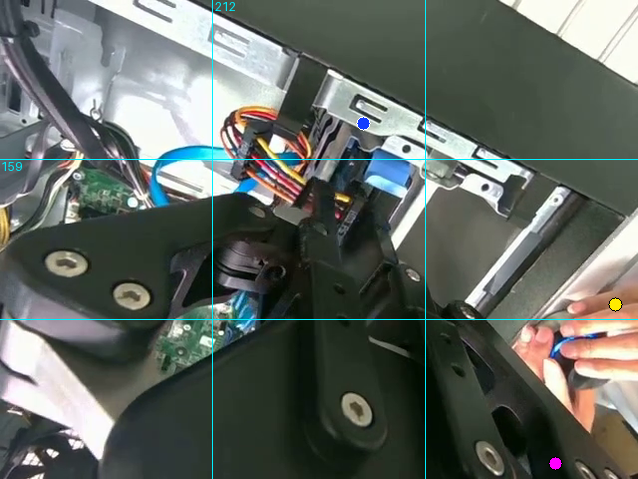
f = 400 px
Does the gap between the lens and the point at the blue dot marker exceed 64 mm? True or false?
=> true
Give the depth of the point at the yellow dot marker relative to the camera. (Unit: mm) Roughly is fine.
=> 359
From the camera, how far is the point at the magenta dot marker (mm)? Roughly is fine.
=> 77
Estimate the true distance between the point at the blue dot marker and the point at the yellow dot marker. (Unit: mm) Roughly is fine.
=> 360
